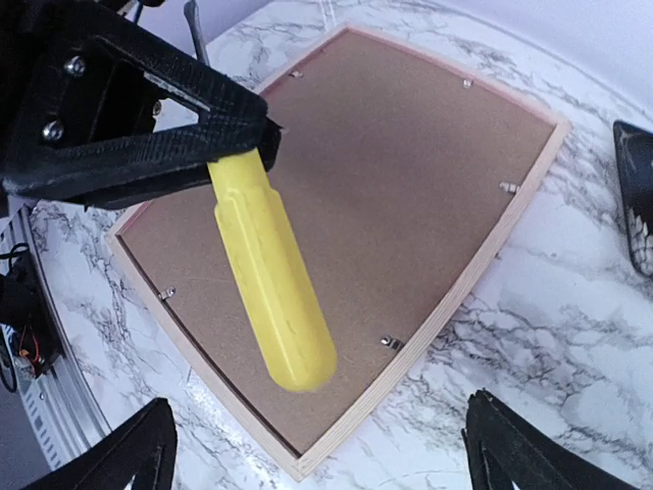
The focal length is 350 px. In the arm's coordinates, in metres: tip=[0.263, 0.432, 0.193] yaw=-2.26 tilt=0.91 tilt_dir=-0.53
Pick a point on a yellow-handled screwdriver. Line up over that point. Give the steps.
Yellow-handled screwdriver: at (250, 244)
Where the gripper would land: (364, 405)
Error right in the image: about -0.013 m
Error up in the image: about 0.045 m
Image right, in the arm's axes = (cos(yaw), sin(yaw)) = (cos(-2.26), sin(-2.26)) = (-0.636, -0.772)
Image up, in the arm's axes = (-sin(yaw), cos(yaw)) = (0.772, -0.636)
Move = error right * image right + error up * image up = -0.013 * (-0.636, -0.772) + 0.045 * (0.772, -0.636) = (0.043, -0.019) m
Target = tip + move = (0.263, 0.432) + (0.043, -0.019) = (0.306, 0.413) m
Distance to move = sqrt(0.043^2 + (-0.019)^2) = 0.047 m
Lined up before the move (within 0.02 m)? 0.047 >= 0.02, so no
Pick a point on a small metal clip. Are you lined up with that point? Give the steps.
Small metal clip: at (391, 342)
Where the gripper would land: (364, 405)
Error right in the image: about 0.022 m
Error up in the image: about 0.048 m
Image right, in the arm's axes = (cos(yaw), sin(yaw)) = (cos(-2.26), sin(-2.26)) = (-0.636, -0.772)
Image up, in the arm's axes = (-sin(yaw), cos(yaw)) = (0.772, -0.636)
Move = error right * image right + error up * image up = 0.022 * (-0.636, -0.772) + 0.048 * (0.772, -0.636) = (0.023, -0.048) m
Target = tip + move = (0.263, 0.432) + (0.023, -0.048) = (0.286, 0.384) m
Distance to move = sqrt(0.023^2 + (-0.048)^2) = 0.053 m
Lined up (within 0.02 m)? 0.053 >= 0.02, so no
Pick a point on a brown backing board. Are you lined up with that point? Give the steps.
Brown backing board: at (398, 155)
Where the gripper would land: (364, 405)
Error right in the image: about 0.046 m
Error up in the image: about 0.224 m
Image right, in the arm's axes = (cos(yaw), sin(yaw)) = (cos(-2.26), sin(-2.26)) = (-0.636, -0.772)
Image up, in the arm's axes = (-sin(yaw), cos(yaw)) = (0.772, -0.636)
Move = error right * image right + error up * image up = 0.046 * (-0.636, -0.772) + 0.224 * (0.772, -0.636) = (0.144, -0.178) m
Target = tip + move = (0.263, 0.432) + (0.144, -0.178) = (0.407, 0.254) m
Distance to move = sqrt(0.144^2 + (-0.178)^2) = 0.229 m
Lined up (within 0.02 m)? 0.229 >= 0.02, so no
